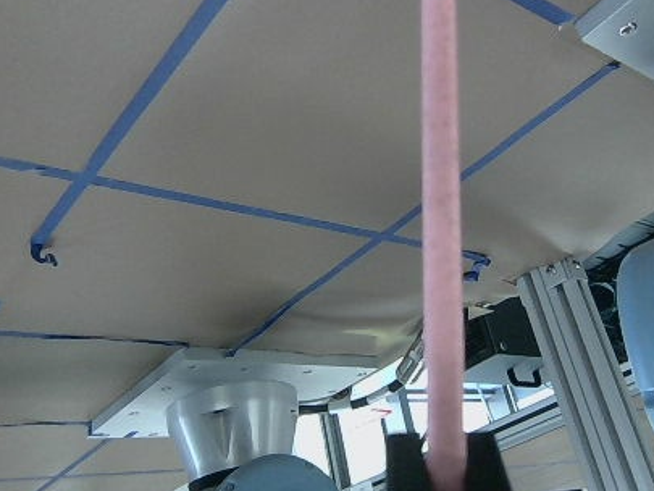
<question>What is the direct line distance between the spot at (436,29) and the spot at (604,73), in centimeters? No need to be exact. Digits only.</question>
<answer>37</answer>
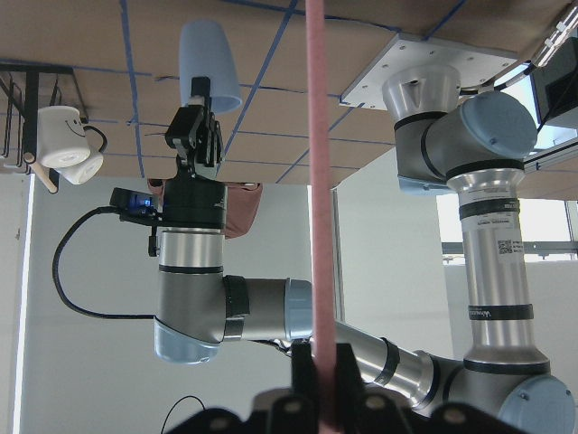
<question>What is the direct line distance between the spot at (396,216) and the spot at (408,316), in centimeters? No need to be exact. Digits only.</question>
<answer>70</answer>
